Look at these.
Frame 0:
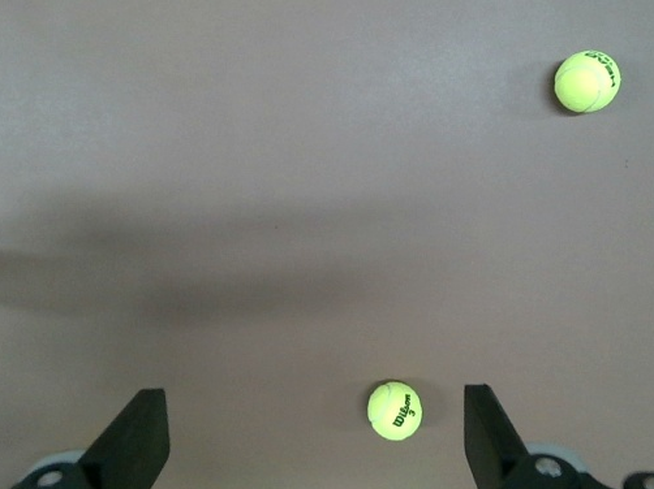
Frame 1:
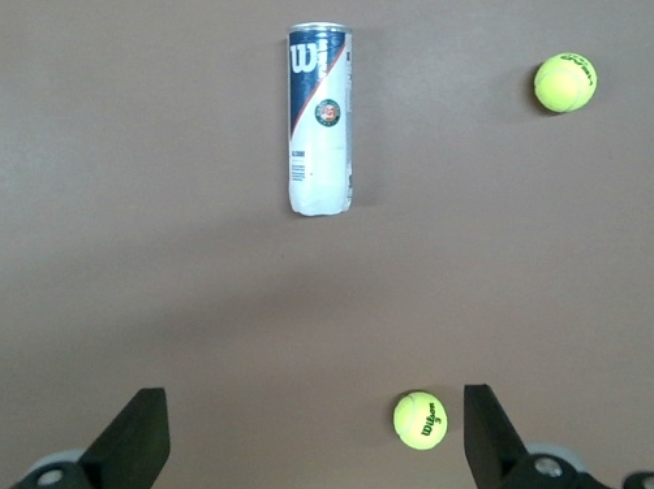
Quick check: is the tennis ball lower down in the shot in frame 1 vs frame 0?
no
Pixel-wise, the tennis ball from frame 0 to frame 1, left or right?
right
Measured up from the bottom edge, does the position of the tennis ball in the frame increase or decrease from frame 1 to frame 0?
decrease
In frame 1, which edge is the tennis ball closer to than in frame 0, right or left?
right
